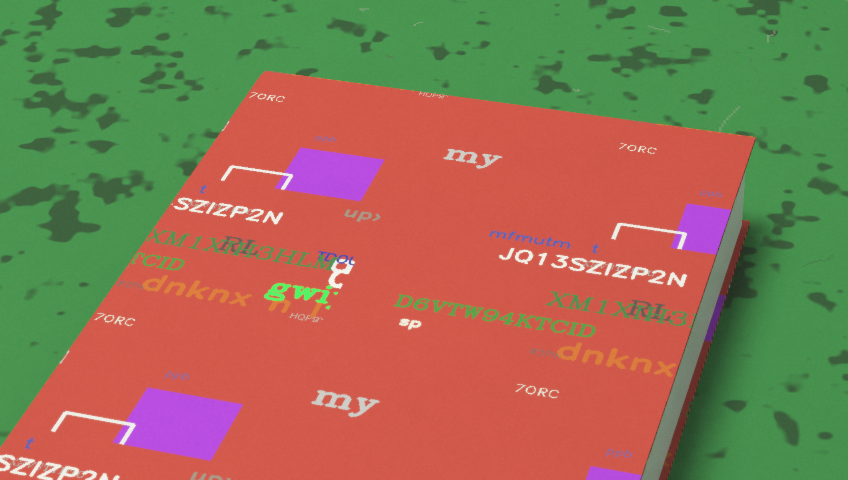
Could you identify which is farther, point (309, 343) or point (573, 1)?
point (573, 1)

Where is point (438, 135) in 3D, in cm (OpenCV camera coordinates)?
(0.3, -2.4, 49.9)

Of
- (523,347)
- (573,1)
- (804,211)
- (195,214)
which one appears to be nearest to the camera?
(523,347)

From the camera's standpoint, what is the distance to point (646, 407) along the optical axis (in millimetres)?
419

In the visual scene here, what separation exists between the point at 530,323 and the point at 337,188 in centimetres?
6.4

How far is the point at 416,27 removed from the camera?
588mm

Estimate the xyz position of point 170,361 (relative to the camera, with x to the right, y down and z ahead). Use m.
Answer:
(-0.050, 0.024, 0.435)

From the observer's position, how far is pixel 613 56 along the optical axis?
572 millimetres

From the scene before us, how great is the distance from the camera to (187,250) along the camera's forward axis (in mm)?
466

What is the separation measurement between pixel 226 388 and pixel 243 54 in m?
0.170

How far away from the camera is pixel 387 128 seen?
503mm

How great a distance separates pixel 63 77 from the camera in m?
0.572

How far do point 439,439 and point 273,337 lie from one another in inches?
1.82

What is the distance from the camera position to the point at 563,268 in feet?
1.497

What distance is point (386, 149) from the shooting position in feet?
1.625

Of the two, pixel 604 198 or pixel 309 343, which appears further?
pixel 604 198

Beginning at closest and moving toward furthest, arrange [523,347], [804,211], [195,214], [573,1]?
[523,347] < [195,214] < [804,211] < [573,1]

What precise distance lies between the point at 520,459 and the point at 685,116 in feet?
0.538

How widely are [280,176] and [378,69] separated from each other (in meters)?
0.091

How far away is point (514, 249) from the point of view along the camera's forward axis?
1.517 feet

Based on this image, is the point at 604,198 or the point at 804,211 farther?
the point at 804,211

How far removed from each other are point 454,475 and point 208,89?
190 mm

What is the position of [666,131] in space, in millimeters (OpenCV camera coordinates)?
(55, -25, 498)
